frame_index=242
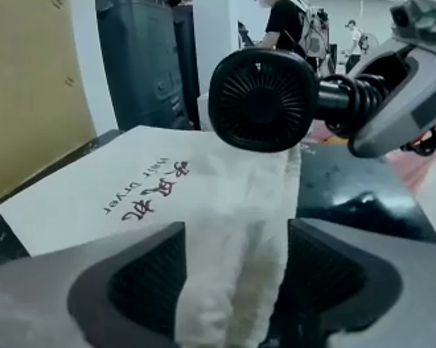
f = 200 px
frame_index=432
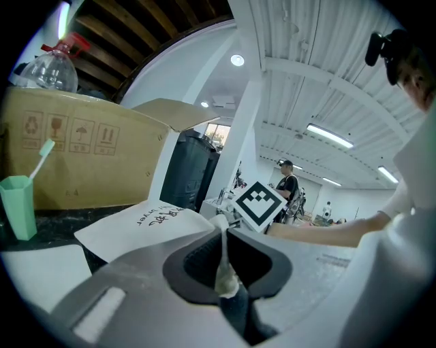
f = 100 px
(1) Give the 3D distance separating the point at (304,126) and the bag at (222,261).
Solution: Straight line: 311.0 centimetres.
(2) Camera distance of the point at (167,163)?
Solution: It's 61.1 centimetres away.
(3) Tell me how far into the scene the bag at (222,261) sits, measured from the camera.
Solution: Around 9.2 centimetres.
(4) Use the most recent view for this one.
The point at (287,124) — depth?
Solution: Estimated at 229.5 centimetres.
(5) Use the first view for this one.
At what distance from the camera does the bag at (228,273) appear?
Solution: Approximately 12.8 centimetres.
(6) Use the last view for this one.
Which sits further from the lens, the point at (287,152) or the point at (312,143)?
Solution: The point at (287,152), it's more distant.
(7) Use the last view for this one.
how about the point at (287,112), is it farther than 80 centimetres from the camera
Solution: yes
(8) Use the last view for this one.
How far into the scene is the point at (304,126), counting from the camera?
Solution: Approximately 196.8 centimetres.
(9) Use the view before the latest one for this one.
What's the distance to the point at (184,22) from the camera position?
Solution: Close to 109.8 centimetres.
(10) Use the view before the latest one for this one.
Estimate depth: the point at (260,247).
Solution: Roughly 14.5 centimetres from the viewpoint.
